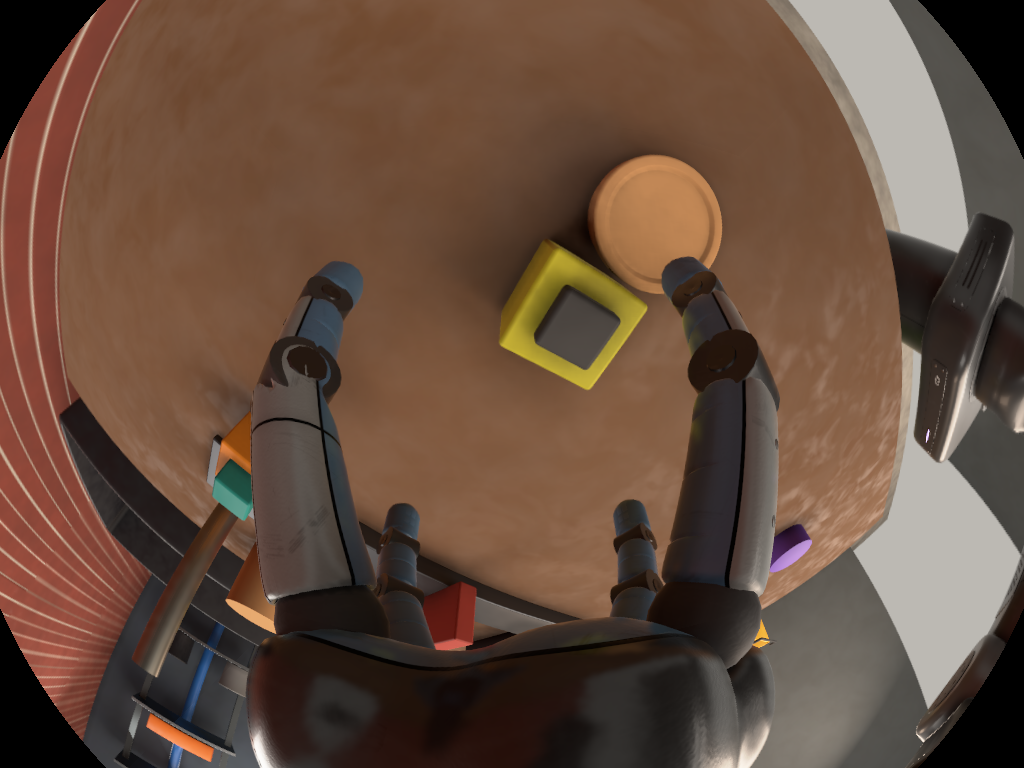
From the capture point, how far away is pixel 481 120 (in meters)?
0.12

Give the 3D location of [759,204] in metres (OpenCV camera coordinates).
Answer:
(0.141, -0.102, 0.136)

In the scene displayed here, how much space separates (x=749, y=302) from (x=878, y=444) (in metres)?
0.35

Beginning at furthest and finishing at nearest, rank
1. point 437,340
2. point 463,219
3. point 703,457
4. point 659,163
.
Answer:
point 437,340
point 463,219
point 659,163
point 703,457

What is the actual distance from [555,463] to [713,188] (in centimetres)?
19.6

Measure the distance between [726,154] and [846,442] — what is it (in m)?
0.32

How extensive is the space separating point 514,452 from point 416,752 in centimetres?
20.1

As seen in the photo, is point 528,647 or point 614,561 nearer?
point 528,647

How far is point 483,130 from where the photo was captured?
12.6 centimetres

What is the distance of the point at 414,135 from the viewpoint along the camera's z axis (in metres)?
0.13

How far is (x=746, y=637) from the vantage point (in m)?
0.03

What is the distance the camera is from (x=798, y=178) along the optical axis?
123 mm

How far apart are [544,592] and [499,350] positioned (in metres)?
0.29

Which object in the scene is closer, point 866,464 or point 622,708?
point 622,708

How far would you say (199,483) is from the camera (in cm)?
25.6

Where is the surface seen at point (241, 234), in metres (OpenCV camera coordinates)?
(-0.163, -0.090, 0.142)

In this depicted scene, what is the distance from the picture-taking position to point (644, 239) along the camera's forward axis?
0.429ft

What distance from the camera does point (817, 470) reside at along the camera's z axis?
244 mm

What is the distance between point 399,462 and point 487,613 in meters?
0.22

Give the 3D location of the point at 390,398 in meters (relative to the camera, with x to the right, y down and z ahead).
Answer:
(-0.075, 0.009, 0.198)

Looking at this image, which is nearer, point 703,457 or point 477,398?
point 703,457

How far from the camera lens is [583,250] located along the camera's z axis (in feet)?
0.51

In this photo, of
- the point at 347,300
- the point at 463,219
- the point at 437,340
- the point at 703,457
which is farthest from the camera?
the point at 437,340
